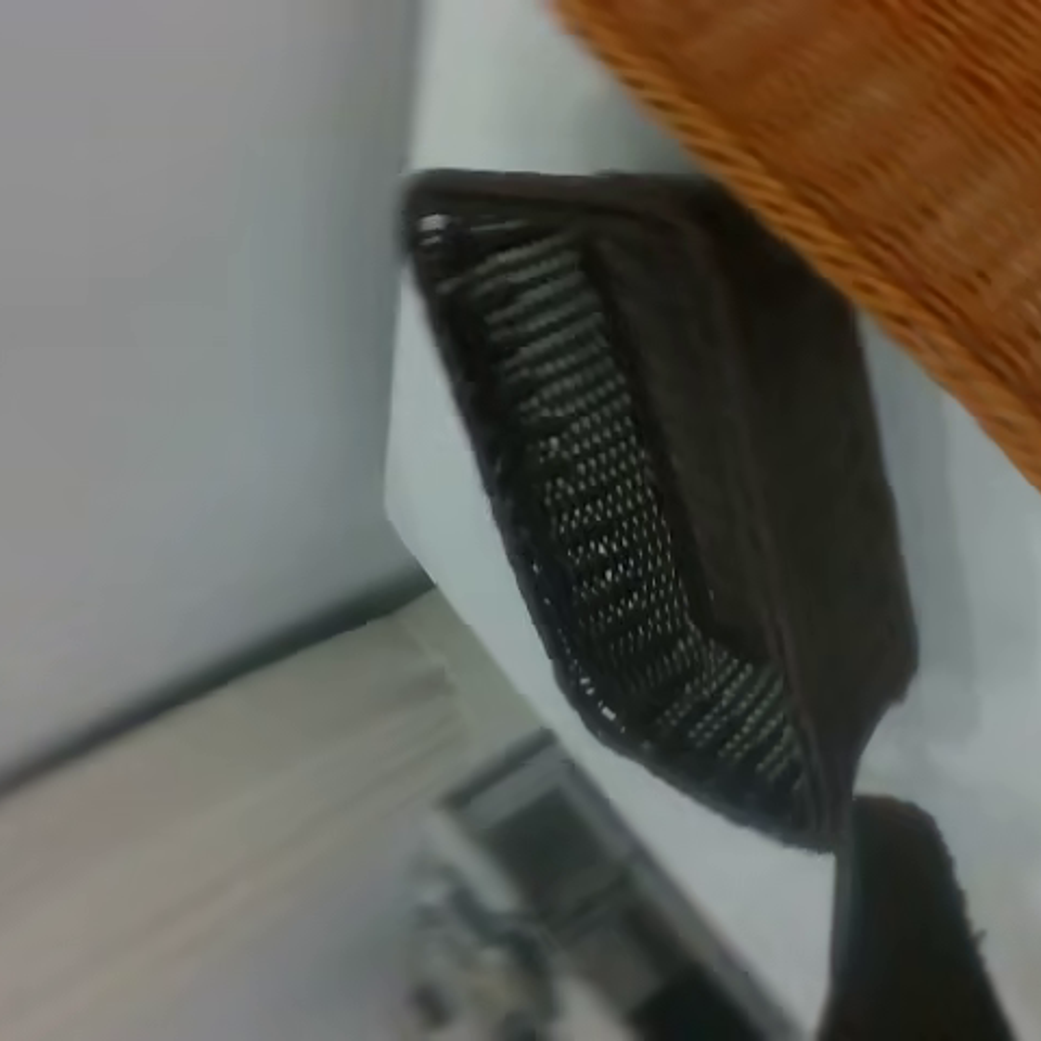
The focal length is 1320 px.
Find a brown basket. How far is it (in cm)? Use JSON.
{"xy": [656, 367], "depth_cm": 62.5}
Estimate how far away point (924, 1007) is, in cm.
8.6
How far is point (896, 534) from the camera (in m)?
0.537
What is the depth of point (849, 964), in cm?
9.3
